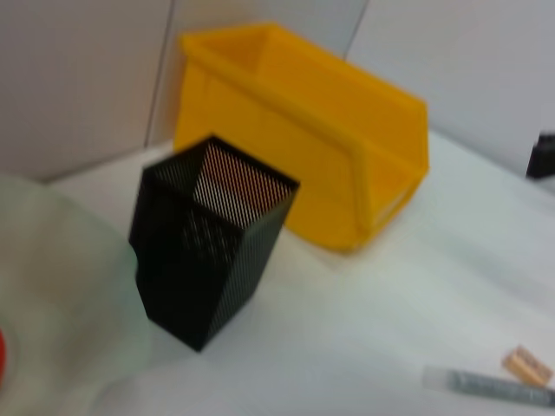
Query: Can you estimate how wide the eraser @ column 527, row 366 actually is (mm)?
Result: 22 mm
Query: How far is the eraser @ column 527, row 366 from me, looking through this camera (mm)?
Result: 412 mm
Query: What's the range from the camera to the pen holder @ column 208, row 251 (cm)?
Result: 30.2 cm
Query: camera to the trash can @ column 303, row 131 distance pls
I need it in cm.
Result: 42.2 cm
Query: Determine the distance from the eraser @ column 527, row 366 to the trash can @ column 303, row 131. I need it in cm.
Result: 25.2 cm
